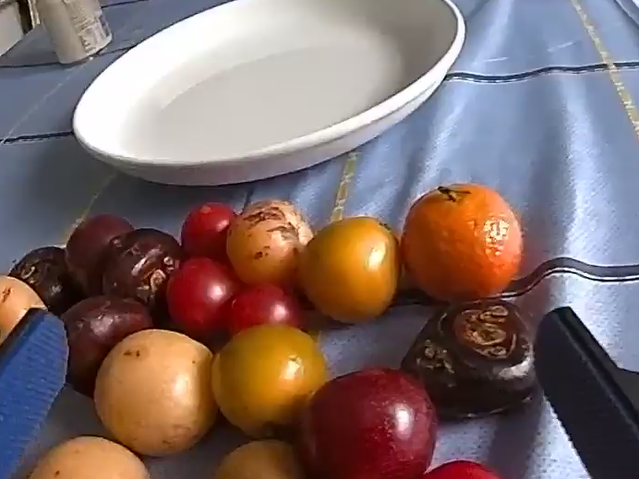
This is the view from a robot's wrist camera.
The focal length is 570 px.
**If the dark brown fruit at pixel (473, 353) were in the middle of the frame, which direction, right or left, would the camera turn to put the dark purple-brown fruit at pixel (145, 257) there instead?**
Left.

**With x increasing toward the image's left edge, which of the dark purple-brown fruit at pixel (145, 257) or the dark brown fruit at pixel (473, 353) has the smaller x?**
The dark brown fruit.

